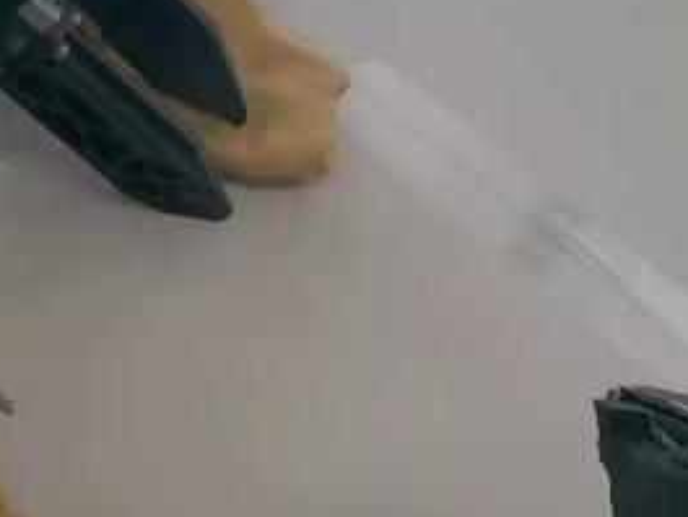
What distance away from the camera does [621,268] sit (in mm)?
366

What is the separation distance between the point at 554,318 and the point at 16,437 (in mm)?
178

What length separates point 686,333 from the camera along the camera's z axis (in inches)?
13.81

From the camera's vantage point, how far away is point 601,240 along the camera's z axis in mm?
377

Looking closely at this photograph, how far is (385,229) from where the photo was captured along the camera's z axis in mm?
329

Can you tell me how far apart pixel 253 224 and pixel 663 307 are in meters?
0.14

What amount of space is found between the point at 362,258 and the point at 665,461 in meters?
0.22

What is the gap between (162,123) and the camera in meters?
0.28

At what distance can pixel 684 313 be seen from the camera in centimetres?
36.0

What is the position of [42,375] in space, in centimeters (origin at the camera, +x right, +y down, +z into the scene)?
(-6.8, 2.7, 22.6)

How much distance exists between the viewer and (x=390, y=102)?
1.298 ft

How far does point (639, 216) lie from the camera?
40.0 centimetres

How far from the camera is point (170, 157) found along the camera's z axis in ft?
0.92

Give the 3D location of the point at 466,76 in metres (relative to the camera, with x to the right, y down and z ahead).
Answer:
(0.047, -0.073, 0.436)

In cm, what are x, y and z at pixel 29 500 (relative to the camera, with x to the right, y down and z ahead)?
(-6.3, 4.9, 19.9)
